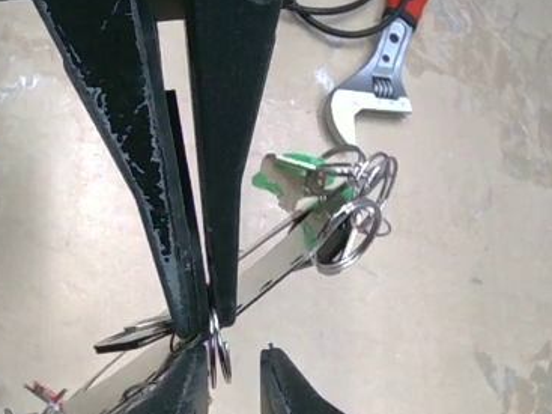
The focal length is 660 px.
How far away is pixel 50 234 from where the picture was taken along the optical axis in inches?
16.01

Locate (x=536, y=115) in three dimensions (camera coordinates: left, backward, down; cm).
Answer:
(-22.2, -57.1, -7.9)

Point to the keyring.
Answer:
(277, 250)

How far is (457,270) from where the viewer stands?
507 mm

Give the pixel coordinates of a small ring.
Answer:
[217, 356]

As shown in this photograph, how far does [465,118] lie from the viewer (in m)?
0.543

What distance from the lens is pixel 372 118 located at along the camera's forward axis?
1.674ft

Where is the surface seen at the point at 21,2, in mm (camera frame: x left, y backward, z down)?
(172, -433, -138)

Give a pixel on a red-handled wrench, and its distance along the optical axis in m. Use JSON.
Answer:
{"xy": [396, 27], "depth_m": 0.525}

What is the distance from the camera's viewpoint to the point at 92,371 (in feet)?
1.302

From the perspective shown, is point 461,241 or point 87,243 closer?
point 87,243

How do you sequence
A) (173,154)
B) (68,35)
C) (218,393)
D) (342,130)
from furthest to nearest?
(342,130), (218,393), (173,154), (68,35)

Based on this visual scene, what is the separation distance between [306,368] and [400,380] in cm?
7.3

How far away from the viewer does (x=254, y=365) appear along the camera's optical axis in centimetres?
43.4

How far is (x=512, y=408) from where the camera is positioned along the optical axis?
496mm

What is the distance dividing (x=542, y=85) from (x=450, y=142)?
11.8 cm

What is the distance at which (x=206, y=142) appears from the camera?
0.121 metres

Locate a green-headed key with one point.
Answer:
(288, 167)

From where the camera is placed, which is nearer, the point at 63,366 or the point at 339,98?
the point at 63,366

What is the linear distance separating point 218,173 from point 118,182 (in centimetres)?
31.8

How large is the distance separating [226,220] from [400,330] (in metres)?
0.372
